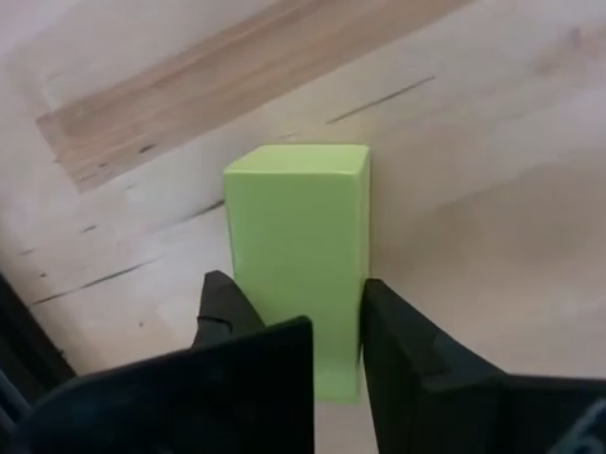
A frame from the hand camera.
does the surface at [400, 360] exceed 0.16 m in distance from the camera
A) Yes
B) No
B
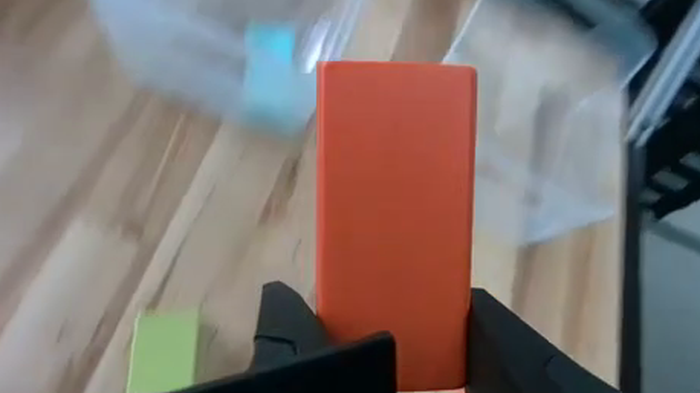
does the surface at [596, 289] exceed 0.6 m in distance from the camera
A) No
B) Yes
A
